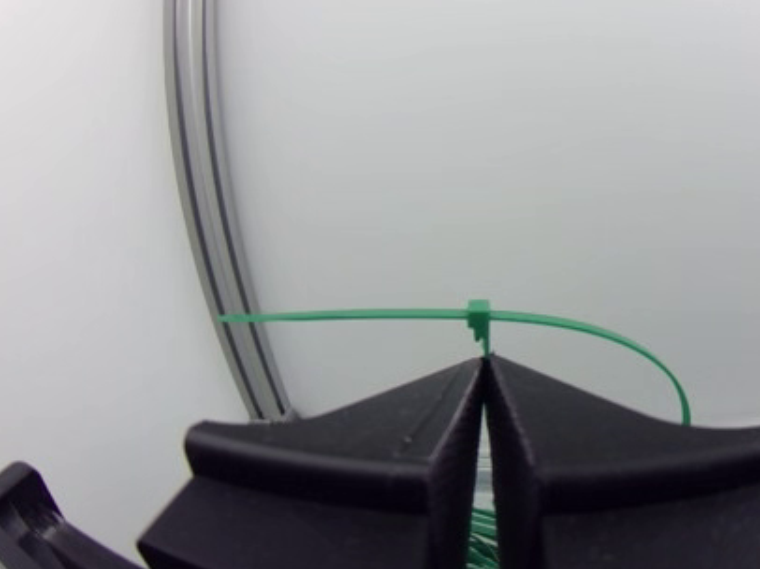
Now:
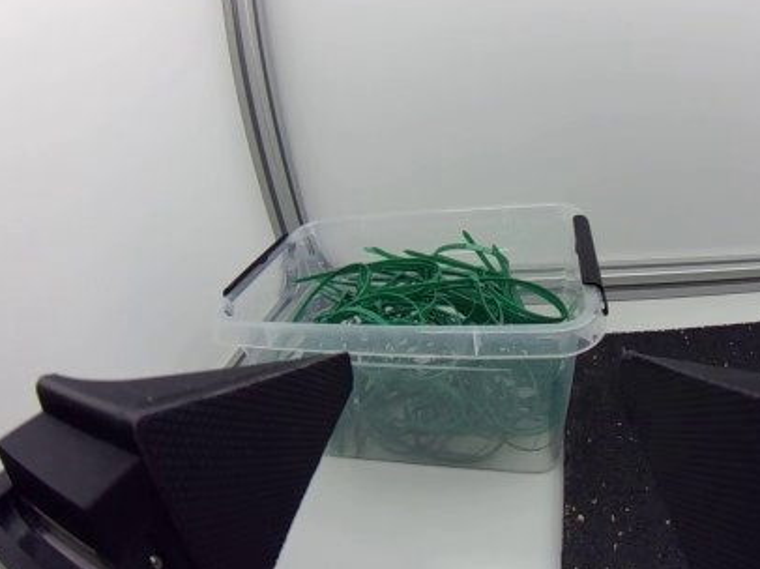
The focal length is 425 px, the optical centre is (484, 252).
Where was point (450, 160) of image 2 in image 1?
[458, 329]
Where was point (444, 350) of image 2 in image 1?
out of view
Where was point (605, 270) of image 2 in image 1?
hidden
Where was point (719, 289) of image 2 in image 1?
out of view
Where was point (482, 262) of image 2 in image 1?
hidden
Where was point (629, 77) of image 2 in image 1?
[700, 234]
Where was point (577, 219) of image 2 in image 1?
hidden
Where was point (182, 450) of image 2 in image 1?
on the gripper
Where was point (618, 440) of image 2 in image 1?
out of view
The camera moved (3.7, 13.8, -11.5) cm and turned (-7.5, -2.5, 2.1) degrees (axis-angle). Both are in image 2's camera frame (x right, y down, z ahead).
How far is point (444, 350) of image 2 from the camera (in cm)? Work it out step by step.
Match in image 1: out of view, so can't triangulate
Depth by eye ≈ 23.5 cm
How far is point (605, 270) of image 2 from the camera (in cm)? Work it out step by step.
Match in image 1: hidden, so can't triangulate
Depth by eye ≈ 53.5 cm
